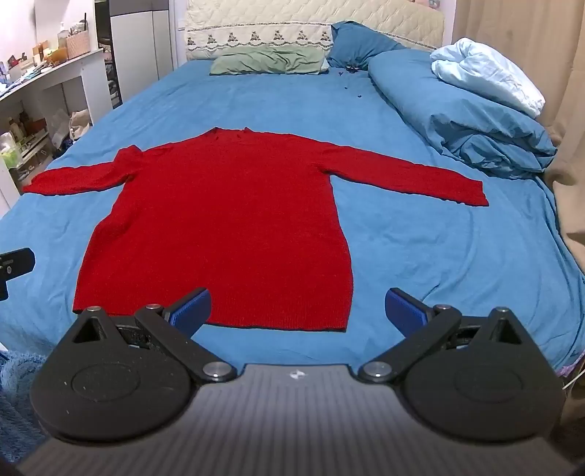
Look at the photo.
Camera distance of the point at (353,199)?
Around 21.9 in.

camera to the point at (207,237) distance pls
Around 17.2 in.

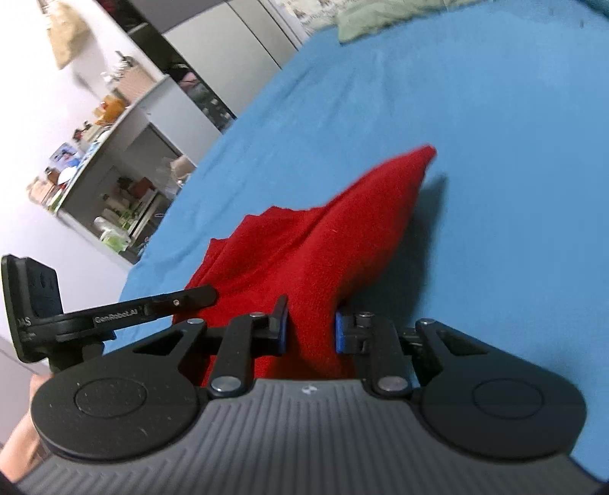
Camera distance of the point at (228,104)?
Around 49.3 in.

camera to the point at (130,99) distance pls
Around 32.6 in.

